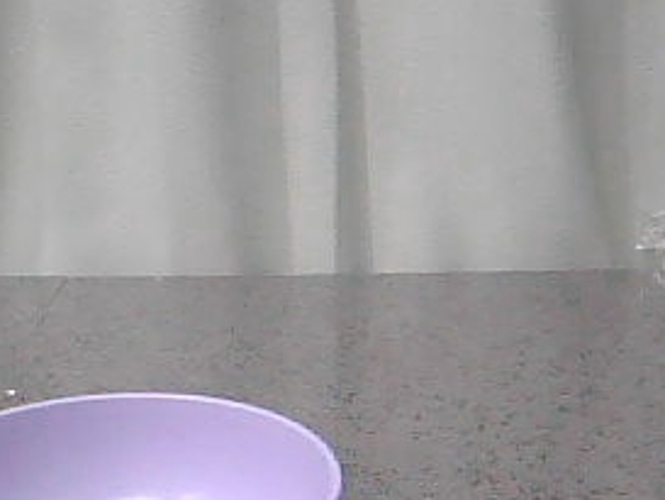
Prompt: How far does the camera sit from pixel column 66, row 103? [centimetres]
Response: 76.5 cm

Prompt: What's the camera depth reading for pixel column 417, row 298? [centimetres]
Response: 72.5 cm

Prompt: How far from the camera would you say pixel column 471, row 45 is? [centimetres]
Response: 76.2 cm

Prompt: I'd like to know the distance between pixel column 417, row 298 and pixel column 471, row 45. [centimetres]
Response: 16.4 cm

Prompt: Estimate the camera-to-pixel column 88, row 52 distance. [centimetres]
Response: 75.9 cm

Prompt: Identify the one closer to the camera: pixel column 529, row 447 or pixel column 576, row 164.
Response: pixel column 529, row 447

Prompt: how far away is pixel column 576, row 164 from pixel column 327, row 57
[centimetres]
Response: 17.3 cm

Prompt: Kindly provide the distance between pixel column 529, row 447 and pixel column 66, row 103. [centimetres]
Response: 39.6 cm

